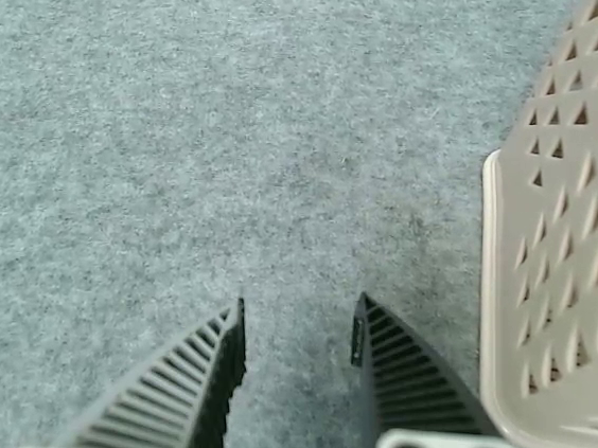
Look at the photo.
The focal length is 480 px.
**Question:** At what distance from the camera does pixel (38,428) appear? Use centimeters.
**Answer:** 15.8

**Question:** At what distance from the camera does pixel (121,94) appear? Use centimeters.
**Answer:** 22.4

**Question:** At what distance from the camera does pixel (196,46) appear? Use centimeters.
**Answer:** 24.4

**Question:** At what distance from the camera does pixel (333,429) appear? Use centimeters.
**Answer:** 16.8

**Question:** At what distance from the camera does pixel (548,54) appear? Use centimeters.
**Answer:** 26.0

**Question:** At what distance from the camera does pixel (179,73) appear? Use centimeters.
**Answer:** 23.4

